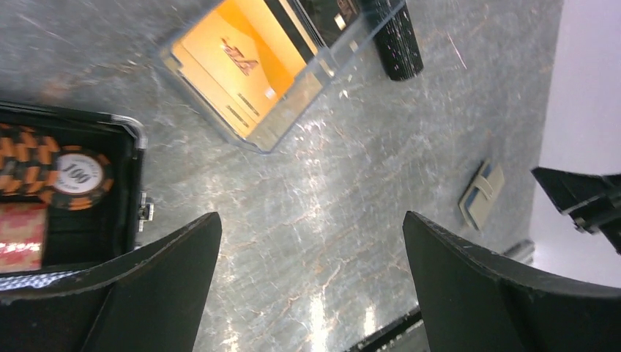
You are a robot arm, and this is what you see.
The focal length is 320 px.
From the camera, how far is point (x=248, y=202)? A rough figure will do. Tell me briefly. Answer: Roughly 30 cm.
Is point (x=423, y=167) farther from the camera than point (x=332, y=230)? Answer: yep
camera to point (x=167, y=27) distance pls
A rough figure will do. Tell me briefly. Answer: 23 cm from the camera.
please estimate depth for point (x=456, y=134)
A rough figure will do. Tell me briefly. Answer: I'd estimate 49 cm.
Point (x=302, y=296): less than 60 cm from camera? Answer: yep
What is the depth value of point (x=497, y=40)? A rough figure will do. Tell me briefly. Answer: The camera is 51 cm from point (x=497, y=40).
